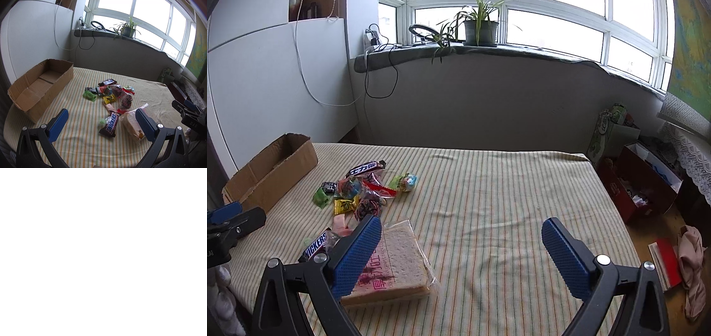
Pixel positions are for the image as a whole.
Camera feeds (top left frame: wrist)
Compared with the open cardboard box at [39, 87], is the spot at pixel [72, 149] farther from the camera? No.
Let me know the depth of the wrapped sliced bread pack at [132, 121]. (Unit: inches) Roughly 6.9 in.
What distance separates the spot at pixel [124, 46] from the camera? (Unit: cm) The camera is 65.1 cm from the spot at pixel [124, 46].
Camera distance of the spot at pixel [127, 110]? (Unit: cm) I'd say 24.2 cm.
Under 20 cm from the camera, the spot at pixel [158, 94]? No.
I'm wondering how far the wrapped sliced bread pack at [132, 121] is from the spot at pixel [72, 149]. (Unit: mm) They're about 160 mm apart.
